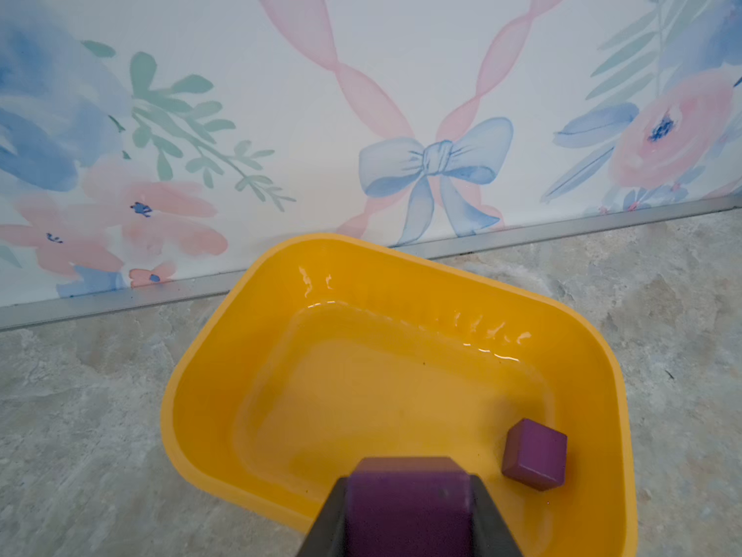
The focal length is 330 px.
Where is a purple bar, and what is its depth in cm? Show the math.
Pixel: (410, 500)
Edge pixels: (346, 524), (471, 524)
Size in the image = 471 - 346 = 125 px
True size ~ 2.7 cm
Distance = focal length * true size / size in the image = 330 * 2.7 / 125 = 7.1 cm
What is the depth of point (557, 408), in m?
0.243
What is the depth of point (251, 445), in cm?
21.4
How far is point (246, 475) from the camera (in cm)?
20.1
